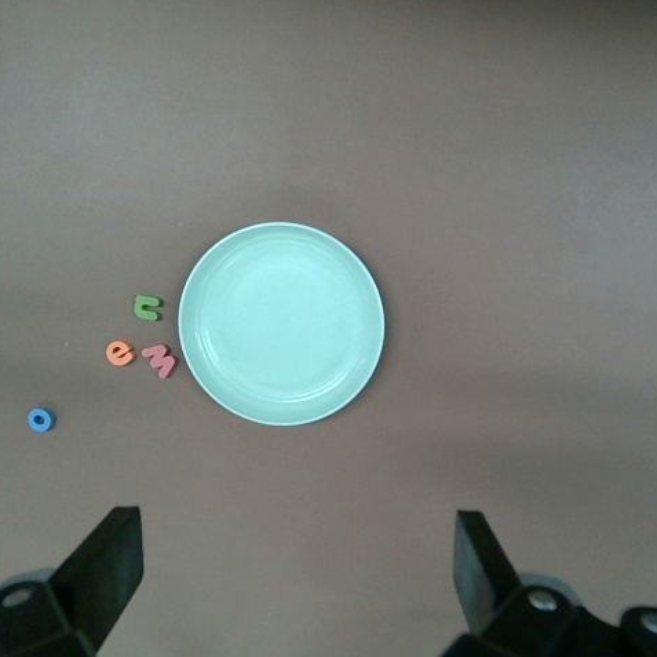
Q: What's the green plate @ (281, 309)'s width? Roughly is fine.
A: Roughly 20 cm.
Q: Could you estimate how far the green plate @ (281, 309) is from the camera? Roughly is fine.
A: Roughly 53 cm.
